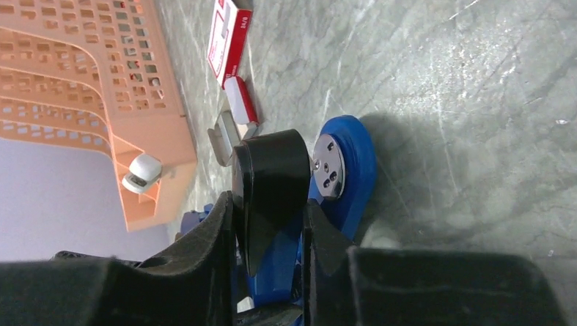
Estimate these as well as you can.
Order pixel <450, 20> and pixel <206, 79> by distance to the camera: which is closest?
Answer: Pixel <450, 20>
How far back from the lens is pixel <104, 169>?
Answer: 812 mm
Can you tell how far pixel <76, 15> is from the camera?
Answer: 410 mm
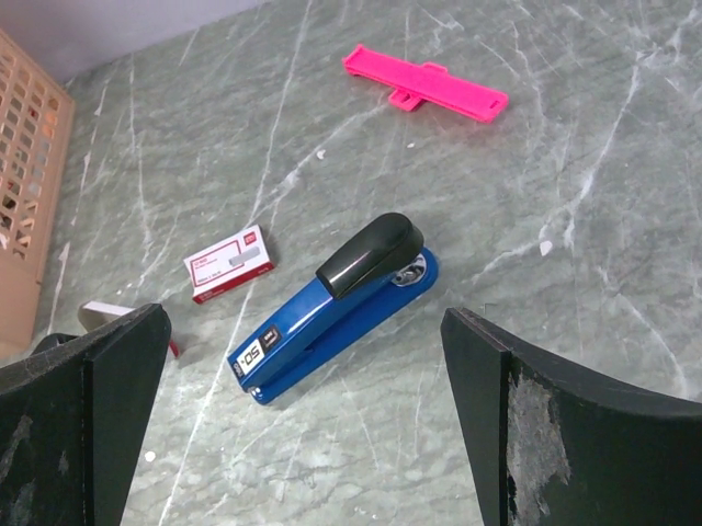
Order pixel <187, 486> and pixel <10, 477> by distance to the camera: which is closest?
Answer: Pixel <10, 477>
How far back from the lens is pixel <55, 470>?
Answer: 85 mm
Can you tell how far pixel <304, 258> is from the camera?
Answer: 361 mm
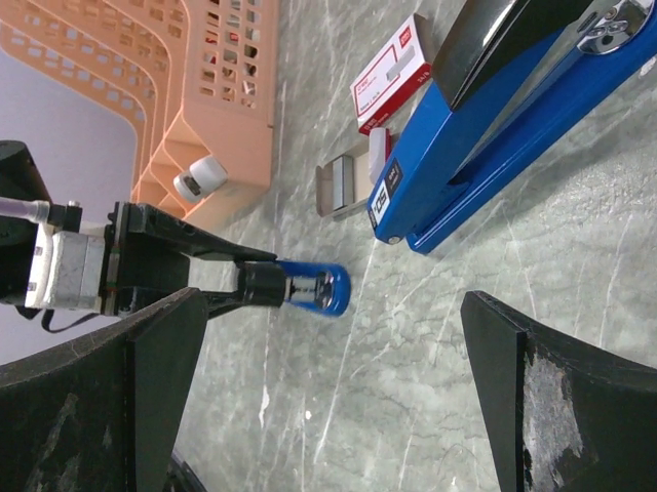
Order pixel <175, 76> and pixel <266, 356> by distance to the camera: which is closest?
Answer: Pixel <266, 356>
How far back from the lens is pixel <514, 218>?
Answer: 191 mm
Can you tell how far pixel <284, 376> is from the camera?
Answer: 367 mm
